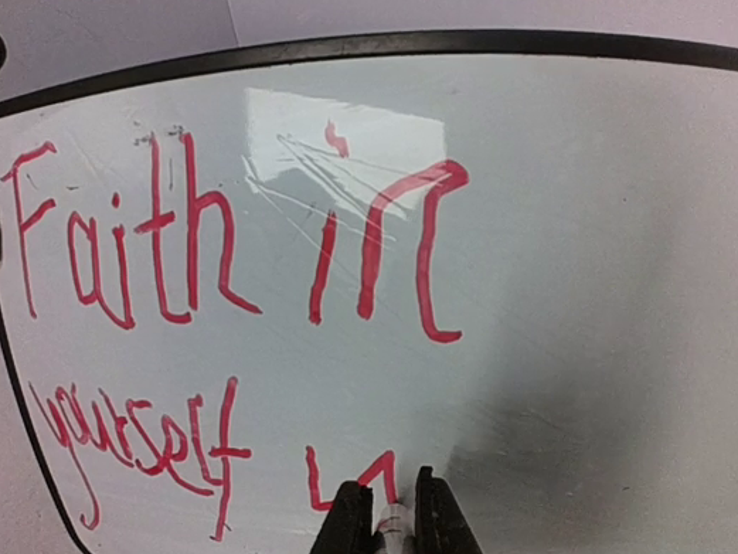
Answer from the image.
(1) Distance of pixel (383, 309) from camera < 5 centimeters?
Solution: No.
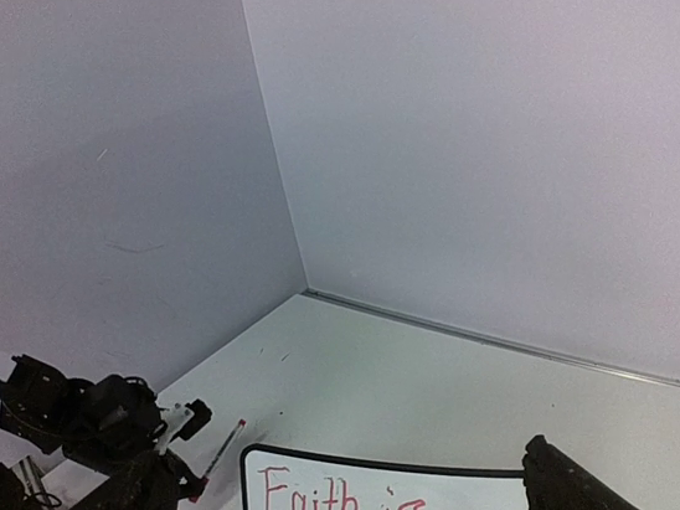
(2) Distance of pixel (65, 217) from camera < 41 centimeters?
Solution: No.
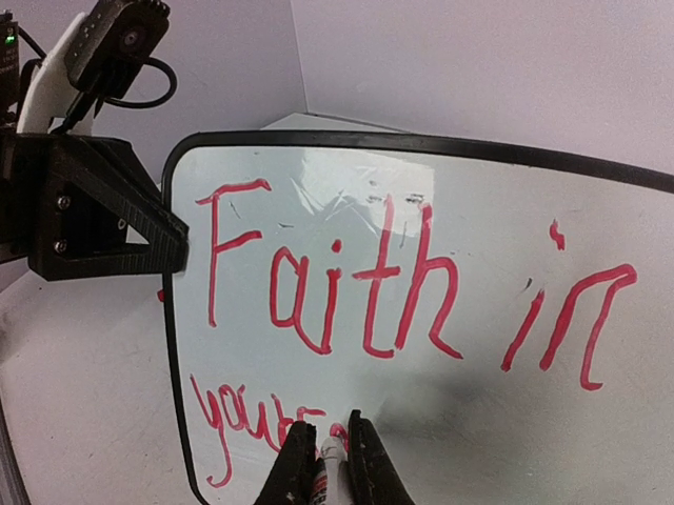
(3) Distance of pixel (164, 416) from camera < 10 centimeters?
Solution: No.
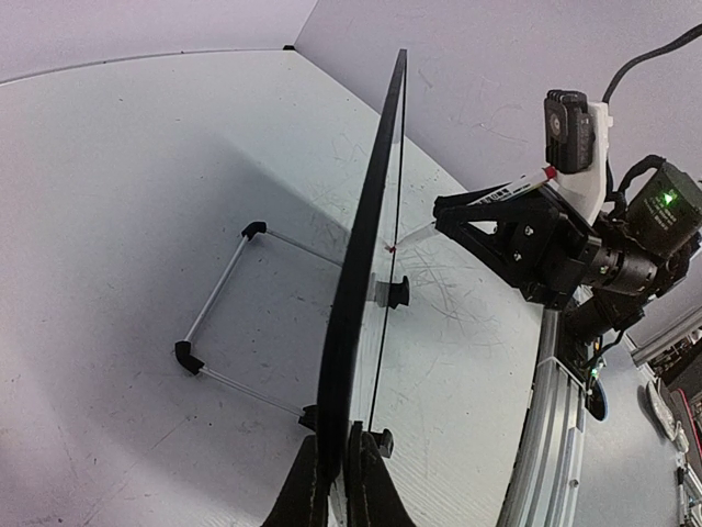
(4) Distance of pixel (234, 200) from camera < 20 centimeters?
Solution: No.
